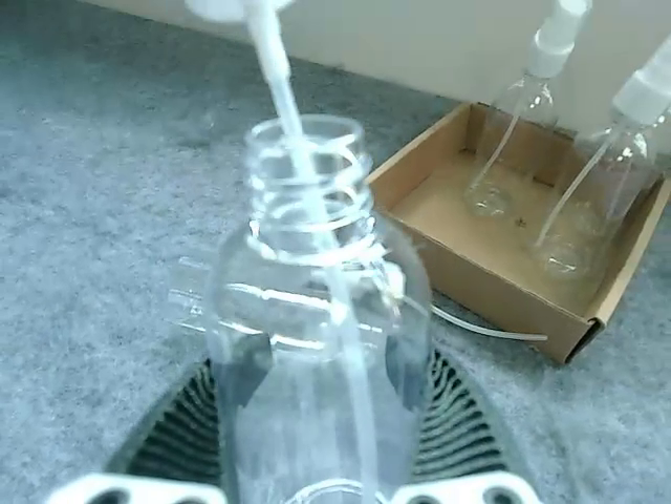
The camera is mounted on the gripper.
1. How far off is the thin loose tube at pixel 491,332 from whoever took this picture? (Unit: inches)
approximately 10.4 in
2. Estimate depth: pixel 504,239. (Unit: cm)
approximately 32.1 cm
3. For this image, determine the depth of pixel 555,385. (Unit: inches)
approximately 9.7 in
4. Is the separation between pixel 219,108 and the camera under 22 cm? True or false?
false
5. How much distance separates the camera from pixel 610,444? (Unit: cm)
approximately 22.7 cm
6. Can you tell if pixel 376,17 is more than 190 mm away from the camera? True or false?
true
